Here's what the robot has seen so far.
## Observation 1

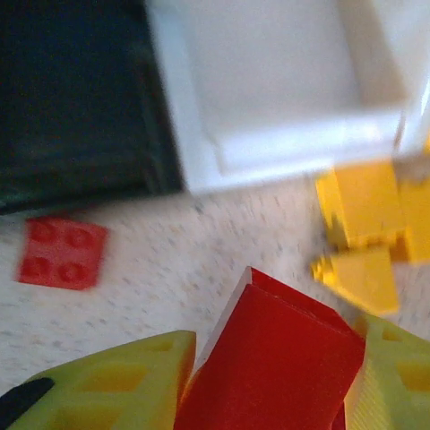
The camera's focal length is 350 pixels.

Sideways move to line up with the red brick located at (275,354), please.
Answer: Right: 0.2 centimetres.
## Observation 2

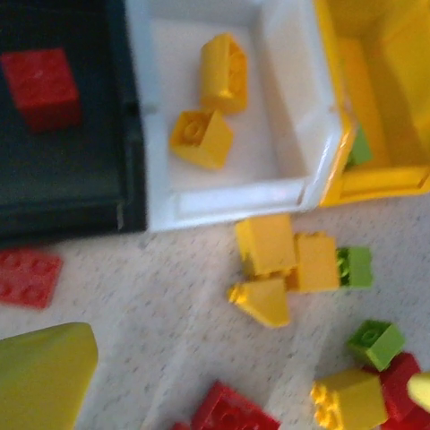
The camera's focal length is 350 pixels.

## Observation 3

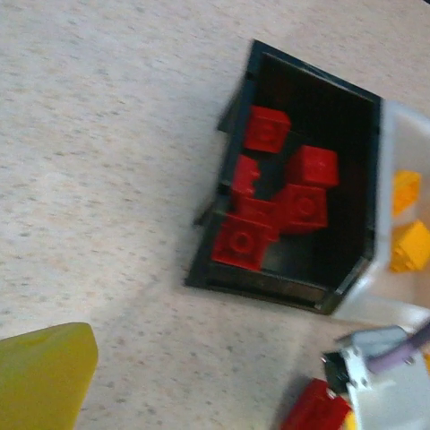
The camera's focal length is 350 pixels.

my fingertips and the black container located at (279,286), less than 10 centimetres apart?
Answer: Nope.
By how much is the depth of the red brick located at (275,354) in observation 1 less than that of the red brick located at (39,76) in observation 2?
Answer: 12.4 centimetres.
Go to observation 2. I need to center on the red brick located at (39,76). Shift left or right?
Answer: Left.
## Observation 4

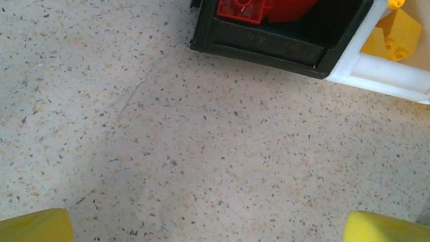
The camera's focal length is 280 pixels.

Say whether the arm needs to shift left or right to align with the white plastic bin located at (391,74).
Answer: Right.
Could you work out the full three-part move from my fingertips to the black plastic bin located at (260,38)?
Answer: Right: 3.9 centimetres / up: 3.5 centimetres / forward: 14.8 centimetres.
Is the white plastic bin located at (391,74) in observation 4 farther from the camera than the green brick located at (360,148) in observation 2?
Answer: Nope.
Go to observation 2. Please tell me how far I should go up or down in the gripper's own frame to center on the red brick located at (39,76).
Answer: Up: 5.4 centimetres.
